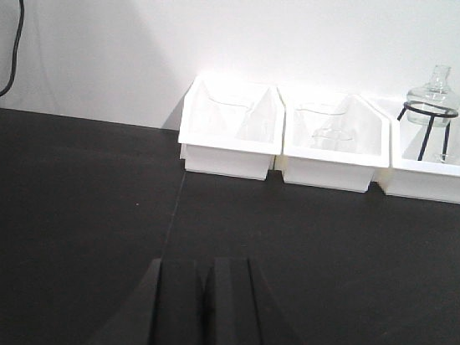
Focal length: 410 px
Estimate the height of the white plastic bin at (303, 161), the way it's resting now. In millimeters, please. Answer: approx. 106mm
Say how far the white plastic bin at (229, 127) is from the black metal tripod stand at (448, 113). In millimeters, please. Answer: approx. 365mm
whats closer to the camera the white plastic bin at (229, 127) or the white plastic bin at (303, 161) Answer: the white plastic bin at (303, 161)
